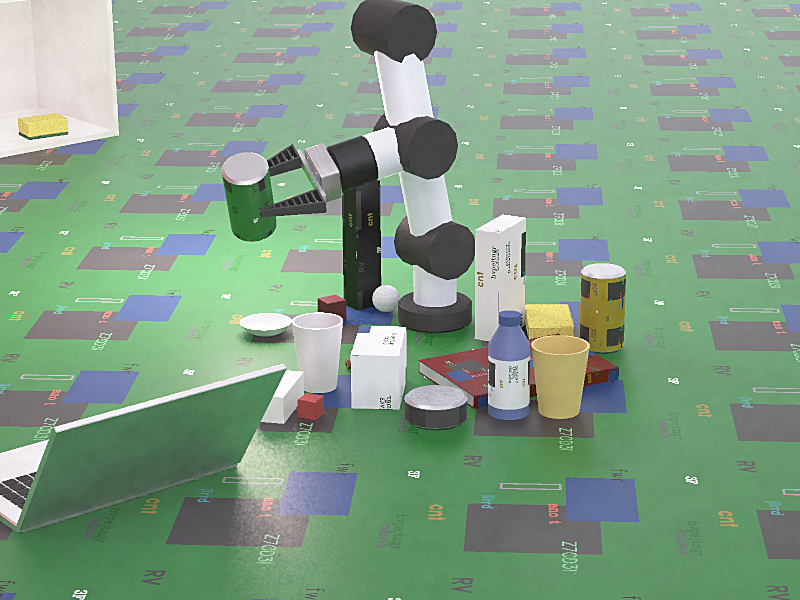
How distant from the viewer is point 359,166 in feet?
8.99

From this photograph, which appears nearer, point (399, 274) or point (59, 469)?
point (59, 469)

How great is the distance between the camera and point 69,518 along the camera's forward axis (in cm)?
230.8

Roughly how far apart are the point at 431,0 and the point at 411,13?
9.997 feet

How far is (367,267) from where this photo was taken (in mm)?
3027

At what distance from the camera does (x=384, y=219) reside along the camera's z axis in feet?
11.57

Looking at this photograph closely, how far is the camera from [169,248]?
11.037ft

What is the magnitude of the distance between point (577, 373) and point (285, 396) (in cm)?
39.3

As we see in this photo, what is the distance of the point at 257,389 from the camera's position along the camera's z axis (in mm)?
2321

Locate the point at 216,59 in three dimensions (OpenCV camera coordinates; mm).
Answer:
(-471, -617, 4940)

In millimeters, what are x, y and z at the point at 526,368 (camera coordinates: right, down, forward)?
(170, 92, 2587)

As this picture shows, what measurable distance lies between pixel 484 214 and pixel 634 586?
1502 mm

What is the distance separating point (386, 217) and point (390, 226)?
0.195 ft

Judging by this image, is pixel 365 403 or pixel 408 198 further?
pixel 408 198

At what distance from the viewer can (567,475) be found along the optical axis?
242.2cm

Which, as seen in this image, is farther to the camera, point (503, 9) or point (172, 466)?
point (503, 9)

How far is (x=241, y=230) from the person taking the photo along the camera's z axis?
2.75 m

